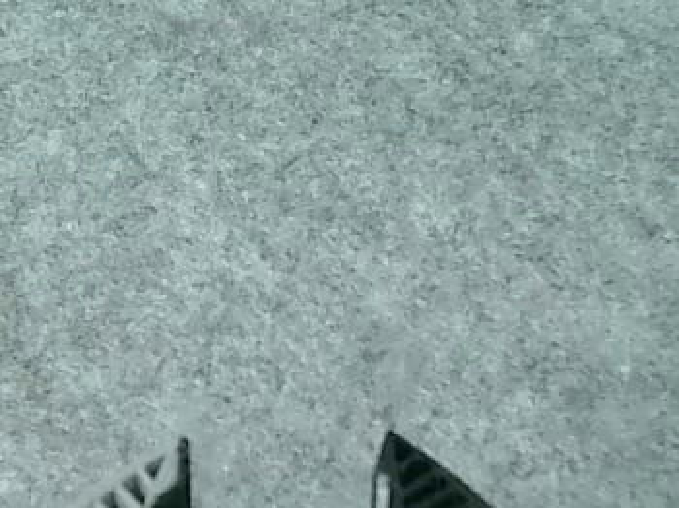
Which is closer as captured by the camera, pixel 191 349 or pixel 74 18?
pixel 191 349

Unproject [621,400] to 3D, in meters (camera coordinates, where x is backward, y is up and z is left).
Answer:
(-0.194, -0.032, -0.061)

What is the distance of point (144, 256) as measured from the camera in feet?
0.671

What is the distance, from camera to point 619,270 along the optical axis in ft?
0.679

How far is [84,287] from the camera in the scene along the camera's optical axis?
201 millimetres

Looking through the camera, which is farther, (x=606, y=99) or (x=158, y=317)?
(x=606, y=99)

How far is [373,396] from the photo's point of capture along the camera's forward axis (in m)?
0.192

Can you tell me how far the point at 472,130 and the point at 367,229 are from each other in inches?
1.49

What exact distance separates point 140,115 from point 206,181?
26 mm

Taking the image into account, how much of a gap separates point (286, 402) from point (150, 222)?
0.056 metres

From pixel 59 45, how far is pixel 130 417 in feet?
0.340

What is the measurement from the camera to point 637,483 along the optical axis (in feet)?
0.611

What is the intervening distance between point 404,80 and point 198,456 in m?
0.108

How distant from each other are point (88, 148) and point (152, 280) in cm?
4.0

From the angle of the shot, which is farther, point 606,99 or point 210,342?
point 606,99

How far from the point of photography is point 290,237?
0.207 meters

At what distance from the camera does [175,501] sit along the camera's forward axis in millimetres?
116

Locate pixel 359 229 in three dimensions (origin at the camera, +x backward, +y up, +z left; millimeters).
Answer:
(-209, 6, -5)

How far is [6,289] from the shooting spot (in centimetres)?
20.0

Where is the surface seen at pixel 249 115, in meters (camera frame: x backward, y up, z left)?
(-0.222, 0.035, 0.023)

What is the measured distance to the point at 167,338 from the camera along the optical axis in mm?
196
